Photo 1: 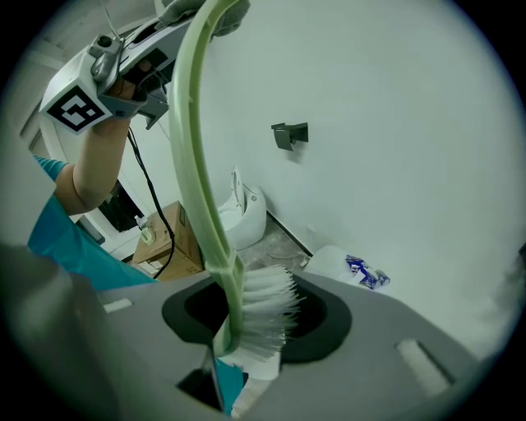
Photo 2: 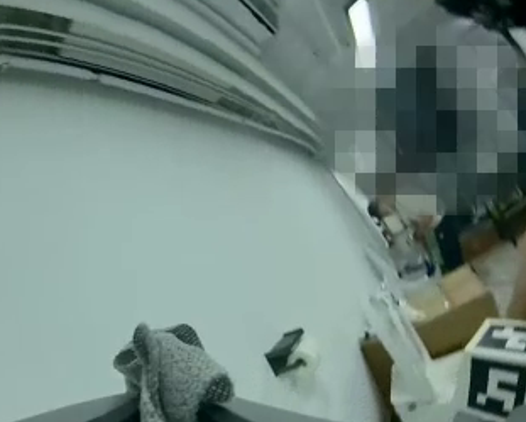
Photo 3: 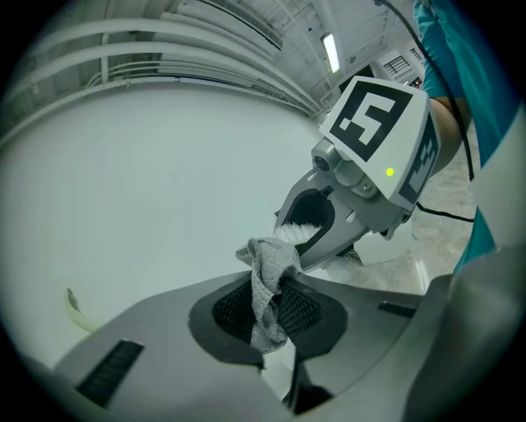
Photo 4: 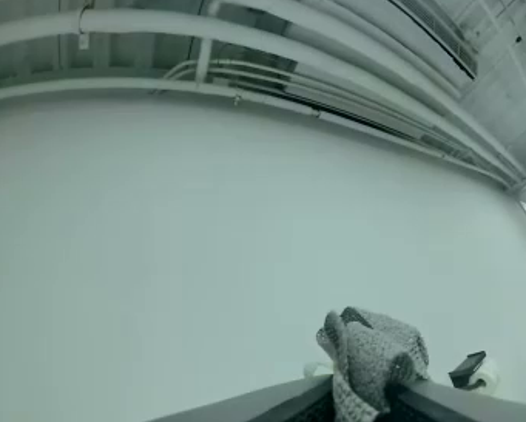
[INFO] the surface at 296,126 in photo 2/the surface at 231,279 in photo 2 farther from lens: the surface at 296,126 in photo 2
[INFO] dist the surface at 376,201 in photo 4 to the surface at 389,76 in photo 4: 82.2 cm
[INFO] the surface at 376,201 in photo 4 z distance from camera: 106.0 cm
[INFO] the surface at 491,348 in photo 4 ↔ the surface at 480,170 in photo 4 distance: 233.0 cm
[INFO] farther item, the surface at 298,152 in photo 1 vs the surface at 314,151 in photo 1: the surface at 298,152 in photo 1
